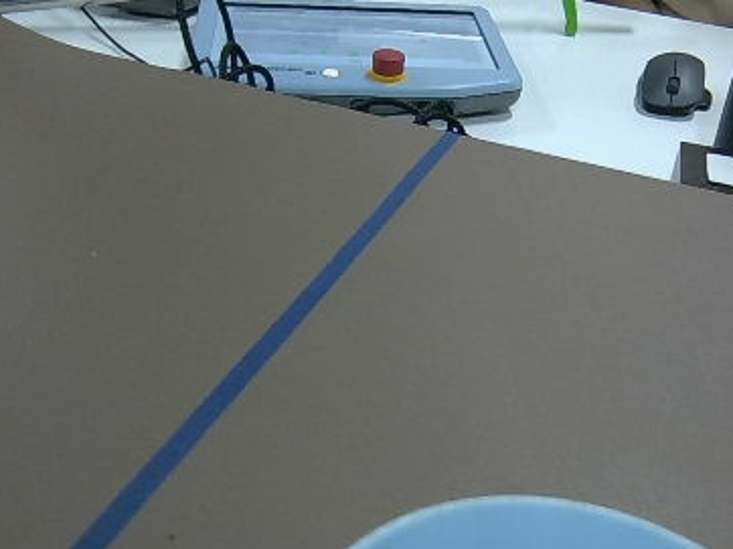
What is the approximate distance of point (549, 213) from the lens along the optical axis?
50.9 cm

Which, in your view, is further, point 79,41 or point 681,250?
point 79,41

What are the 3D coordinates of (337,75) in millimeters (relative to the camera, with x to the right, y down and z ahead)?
(-25, -172, 838)

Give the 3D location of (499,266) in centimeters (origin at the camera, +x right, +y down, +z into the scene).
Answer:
(6.6, -0.4, 45.9)

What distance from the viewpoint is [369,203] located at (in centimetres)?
50.6

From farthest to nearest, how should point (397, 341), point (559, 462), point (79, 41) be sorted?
point (79, 41) > point (397, 341) > point (559, 462)

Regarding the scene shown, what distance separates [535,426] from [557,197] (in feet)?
0.66

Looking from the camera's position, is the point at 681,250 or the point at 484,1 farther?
the point at 484,1

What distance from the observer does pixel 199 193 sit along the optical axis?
504mm

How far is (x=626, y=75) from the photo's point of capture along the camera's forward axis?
973mm

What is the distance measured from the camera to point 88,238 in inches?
18.13

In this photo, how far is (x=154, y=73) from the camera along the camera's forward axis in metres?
0.63

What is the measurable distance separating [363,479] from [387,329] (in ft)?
0.31

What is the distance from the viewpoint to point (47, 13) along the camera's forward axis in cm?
99.1

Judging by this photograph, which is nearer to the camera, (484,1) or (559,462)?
(559,462)

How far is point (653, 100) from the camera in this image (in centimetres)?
88.8

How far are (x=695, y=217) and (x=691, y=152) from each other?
15.9 cm

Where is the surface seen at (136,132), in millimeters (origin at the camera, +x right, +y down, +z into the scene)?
(-132, -81, 561)

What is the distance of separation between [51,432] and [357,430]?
0.11 metres

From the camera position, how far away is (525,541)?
5.95 inches

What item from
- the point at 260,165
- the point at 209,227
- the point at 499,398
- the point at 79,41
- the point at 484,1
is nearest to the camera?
the point at 499,398

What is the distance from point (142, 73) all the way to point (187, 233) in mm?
205

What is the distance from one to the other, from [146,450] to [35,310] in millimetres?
105
